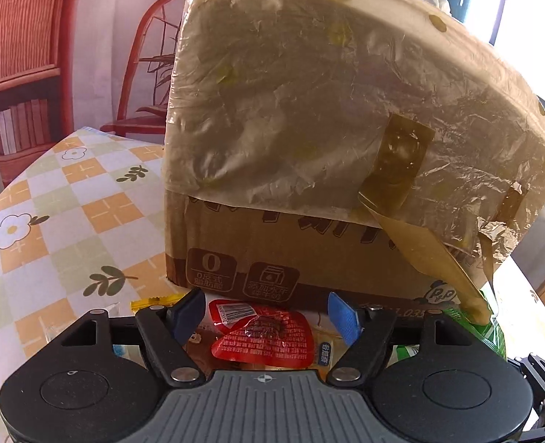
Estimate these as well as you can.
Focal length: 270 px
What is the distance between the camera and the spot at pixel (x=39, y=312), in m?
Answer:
about 0.146 meters
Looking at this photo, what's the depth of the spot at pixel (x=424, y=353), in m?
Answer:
about 0.062 meters
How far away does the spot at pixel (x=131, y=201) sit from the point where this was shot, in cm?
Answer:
about 27.5 centimeters
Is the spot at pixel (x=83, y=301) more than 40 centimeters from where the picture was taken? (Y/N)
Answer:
N
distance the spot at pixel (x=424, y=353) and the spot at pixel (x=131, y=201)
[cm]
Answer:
about 29.8 centimeters
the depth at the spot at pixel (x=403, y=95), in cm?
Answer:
about 11.0 centimeters
